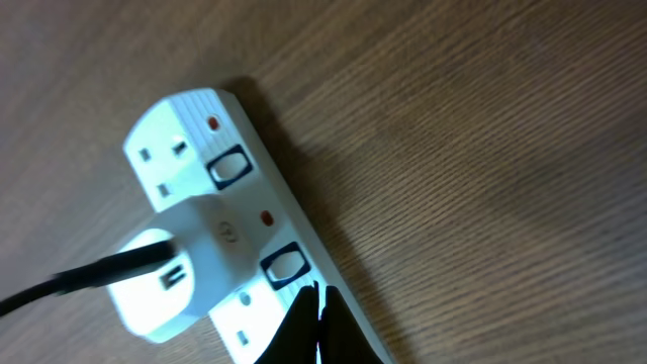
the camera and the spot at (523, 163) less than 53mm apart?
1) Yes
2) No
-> 2
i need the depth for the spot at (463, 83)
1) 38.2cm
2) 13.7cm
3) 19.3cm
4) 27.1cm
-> 2
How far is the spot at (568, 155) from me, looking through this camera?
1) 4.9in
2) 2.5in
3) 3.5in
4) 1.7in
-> 1
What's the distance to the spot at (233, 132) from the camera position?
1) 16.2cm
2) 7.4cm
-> 1
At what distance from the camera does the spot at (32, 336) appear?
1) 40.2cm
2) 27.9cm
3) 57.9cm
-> 2
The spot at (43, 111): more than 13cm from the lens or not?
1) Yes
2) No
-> 1
